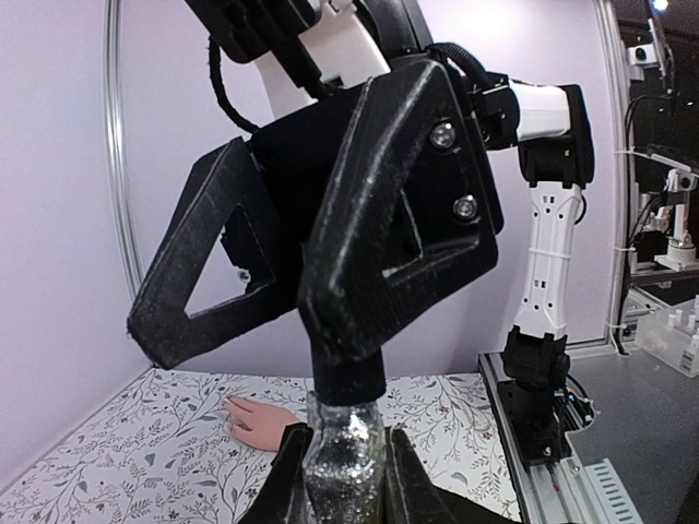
Which is farther from the spot the photo was taken from, the spot at column 505, row 257 or the spot at column 145, row 289?
The spot at column 505, row 257
For the spot at column 447, row 170 and the spot at column 557, row 496, which is farther from the camera?
The spot at column 557, row 496
Please report the distance between the lens and the spot at column 571, row 399. I need it in mm. Roughly is fine.
472 mm
Depth estimate for the spot at column 60, row 212, please. I need it in mm. Roughly is fine.
561 mm
Is the spot at column 634, row 130 less than 300 mm from the camera? Write 1 for yes and 0 for no.
0
If I drew a straight line from the spot at column 634, row 130 to the spot at column 557, row 496, how long would it be (mm)? Roughly is fine.
609 mm
